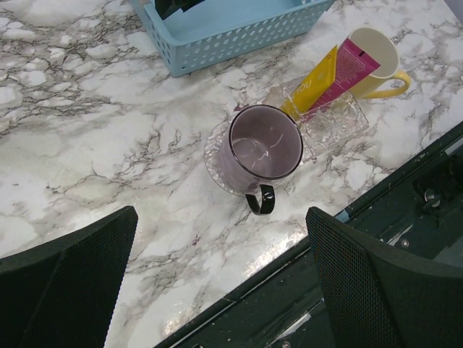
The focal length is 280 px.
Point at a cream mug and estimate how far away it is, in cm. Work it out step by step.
Pixel: (380, 47)
Edge pixels: (379, 31), (380, 97)
Span in the image = sqrt((380 - 379)^2 + (97 - 31)^2) = 66 px
True span ≈ 9.2 cm
Distance from the camera = focal length * true span / span in the image = 280 * 9.2 / 66 = 39.0 cm
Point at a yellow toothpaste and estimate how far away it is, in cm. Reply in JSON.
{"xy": [320, 79], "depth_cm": 30.1}
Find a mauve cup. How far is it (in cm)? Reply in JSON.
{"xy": [261, 152], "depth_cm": 39.5}
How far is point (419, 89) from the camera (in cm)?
53.4
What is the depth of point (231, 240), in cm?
36.8
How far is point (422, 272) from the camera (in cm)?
6.4
